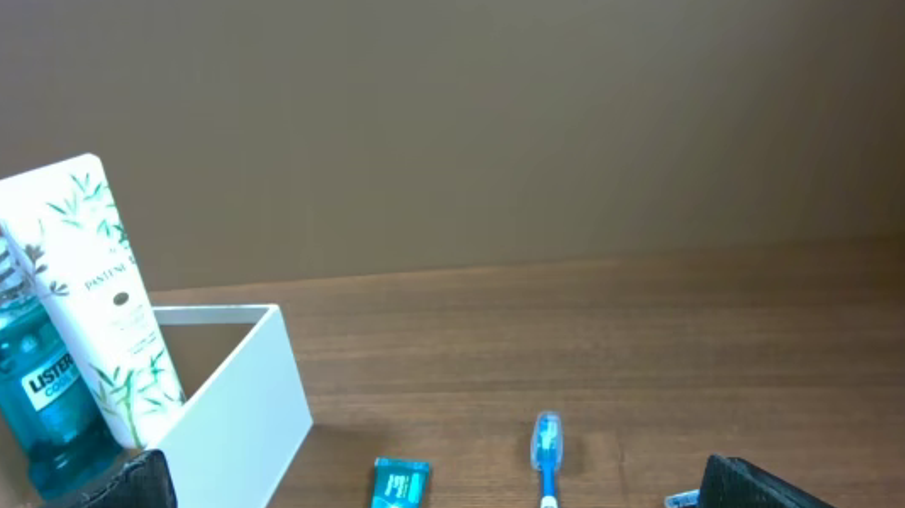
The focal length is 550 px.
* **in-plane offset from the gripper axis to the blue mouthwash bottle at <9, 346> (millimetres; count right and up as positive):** -257, -96
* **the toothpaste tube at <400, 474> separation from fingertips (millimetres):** 258
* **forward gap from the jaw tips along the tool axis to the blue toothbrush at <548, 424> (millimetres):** 204
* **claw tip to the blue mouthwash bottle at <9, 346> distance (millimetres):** 337
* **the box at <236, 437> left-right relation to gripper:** left
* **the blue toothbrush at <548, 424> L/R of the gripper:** right
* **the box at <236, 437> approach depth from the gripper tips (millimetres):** 171
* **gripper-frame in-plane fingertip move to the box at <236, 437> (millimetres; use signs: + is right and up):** -122, -139
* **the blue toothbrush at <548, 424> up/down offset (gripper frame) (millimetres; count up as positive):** -155
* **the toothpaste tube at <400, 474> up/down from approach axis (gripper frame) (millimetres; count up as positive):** -178
